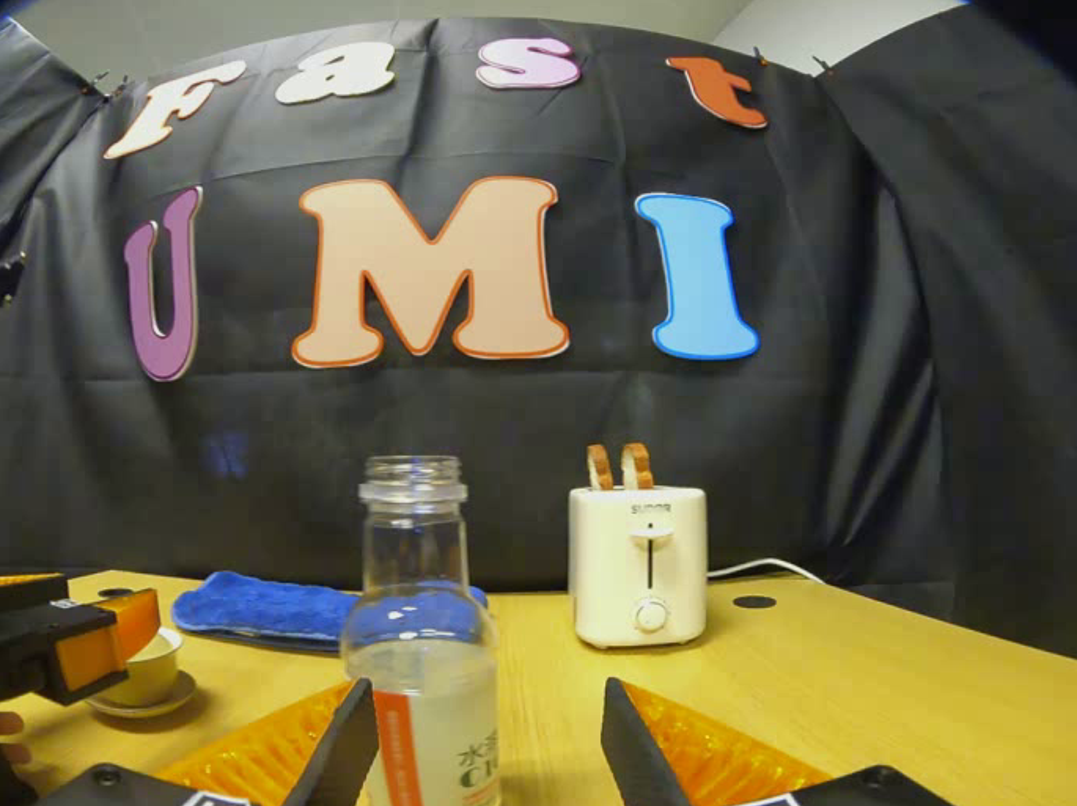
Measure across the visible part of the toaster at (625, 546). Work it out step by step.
True size: about 13.1 cm
Edge pixels: (569, 546), (708, 546)
Size in the image = 708 - 569 = 139 px
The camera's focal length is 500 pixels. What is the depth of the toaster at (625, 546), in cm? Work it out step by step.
Depth = focal length * true size / size in the image = 500 * 13.1 / 139 = 47.1 cm
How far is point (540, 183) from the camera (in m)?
0.627
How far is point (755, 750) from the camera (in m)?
0.094
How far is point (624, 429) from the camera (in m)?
0.657
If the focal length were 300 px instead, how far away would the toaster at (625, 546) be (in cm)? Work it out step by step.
Depth = focal length * true size / size in the image = 300 * 13.1 / 139 = 28.3 cm
